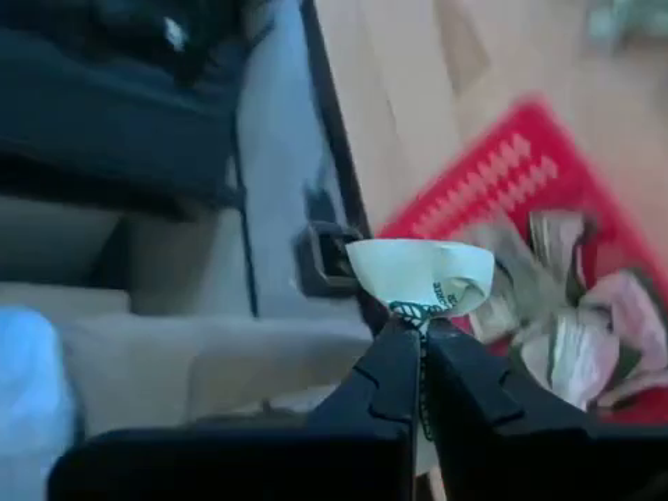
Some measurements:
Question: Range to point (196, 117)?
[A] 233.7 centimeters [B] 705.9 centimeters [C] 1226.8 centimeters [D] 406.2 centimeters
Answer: A

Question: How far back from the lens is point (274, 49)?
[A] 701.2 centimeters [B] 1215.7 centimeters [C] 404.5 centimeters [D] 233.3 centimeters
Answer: D

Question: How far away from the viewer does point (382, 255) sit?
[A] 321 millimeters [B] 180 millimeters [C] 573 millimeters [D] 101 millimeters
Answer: D

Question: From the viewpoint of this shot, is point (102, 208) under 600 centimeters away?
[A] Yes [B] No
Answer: A

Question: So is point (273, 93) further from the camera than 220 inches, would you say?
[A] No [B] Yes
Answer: A

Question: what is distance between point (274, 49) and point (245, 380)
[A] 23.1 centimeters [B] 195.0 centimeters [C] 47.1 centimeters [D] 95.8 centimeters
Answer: B

